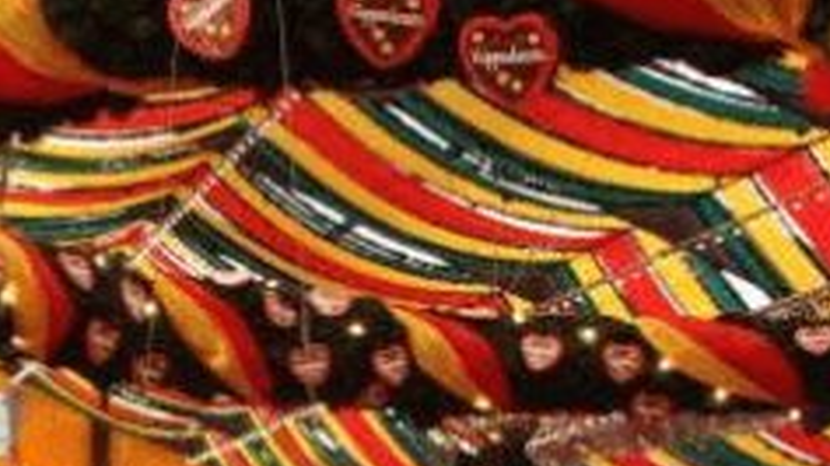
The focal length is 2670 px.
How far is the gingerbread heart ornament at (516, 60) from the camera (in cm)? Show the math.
Edge pixels: (458, 60), (561, 61)
True span: about 15.6 cm
Apparent span = sqrt((561 - 458)^2 + (61 - 60)^2) = 103 px
Distance = focal length * true span / apparent span = 2670 * 15.6 / 103 = 404.4 cm
